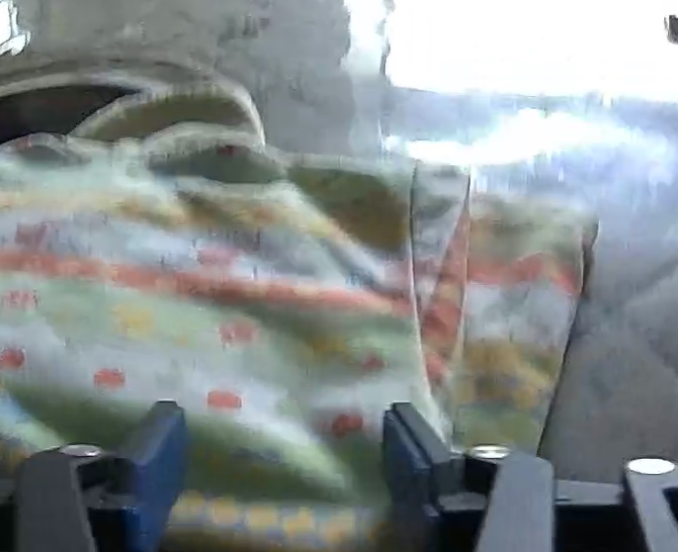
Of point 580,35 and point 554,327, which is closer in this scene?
point 554,327

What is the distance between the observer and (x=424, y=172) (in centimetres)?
26.2

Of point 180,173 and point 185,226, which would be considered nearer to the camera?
point 185,226

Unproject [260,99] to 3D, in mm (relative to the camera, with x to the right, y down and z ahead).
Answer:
(-40, -91, 370)

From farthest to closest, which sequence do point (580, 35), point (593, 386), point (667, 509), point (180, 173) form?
1. point (580, 35)
2. point (180, 173)
3. point (593, 386)
4. point (667, 509)

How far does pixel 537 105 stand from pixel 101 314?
22.7 cm

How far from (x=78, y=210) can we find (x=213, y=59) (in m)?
0.184

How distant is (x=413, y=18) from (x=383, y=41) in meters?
0.042

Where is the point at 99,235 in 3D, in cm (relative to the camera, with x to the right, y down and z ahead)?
(-8.7, -1.4, 25.8)

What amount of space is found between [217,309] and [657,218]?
0.170m

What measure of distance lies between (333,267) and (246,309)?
0.106 feet

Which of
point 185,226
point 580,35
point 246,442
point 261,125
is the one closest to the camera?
point 246,442

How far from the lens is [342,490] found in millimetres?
180

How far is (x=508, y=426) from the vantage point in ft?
0.623

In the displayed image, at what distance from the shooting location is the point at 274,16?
1.525 feet

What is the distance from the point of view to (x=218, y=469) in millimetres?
185

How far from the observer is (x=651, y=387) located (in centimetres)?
20.7

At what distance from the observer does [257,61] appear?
0.409 metres

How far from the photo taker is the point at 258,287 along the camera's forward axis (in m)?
0.230

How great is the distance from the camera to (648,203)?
0.902 ft

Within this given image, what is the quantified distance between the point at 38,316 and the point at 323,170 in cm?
11.7

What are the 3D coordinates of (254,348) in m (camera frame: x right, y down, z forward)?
(-0.025, 0.021, 0.214)

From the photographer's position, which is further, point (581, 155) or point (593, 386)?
point (581, 155)
